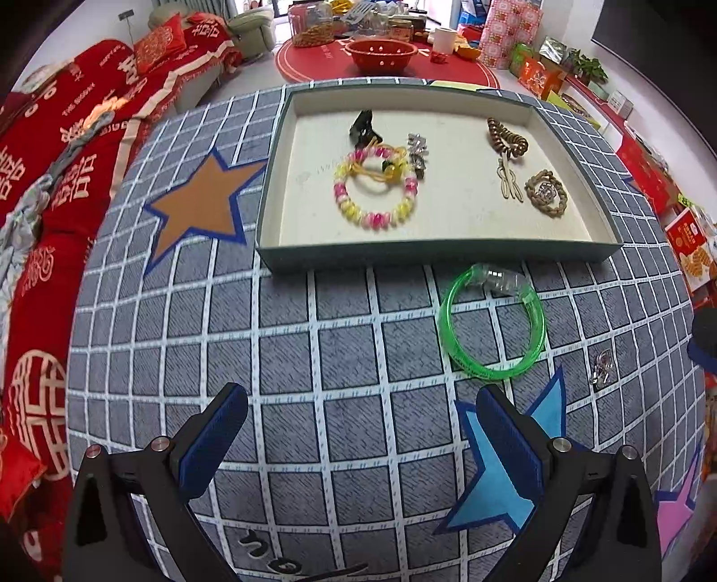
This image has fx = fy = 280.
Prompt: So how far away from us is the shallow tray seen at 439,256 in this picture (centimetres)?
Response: Depth: 16.7cm.

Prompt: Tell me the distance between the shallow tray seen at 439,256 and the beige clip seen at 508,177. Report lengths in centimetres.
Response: Estimated: 12.6cm.

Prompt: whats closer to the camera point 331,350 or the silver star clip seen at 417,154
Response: Point 331,350 is the nearer one.

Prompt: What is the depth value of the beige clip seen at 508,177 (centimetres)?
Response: Around 20.5cm.

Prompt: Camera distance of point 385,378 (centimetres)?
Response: About 15.6cm from the camera.

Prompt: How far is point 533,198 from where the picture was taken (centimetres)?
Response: It's 19.6cm away.

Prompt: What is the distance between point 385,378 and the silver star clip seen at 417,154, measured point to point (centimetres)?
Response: It's about 18.2cm.

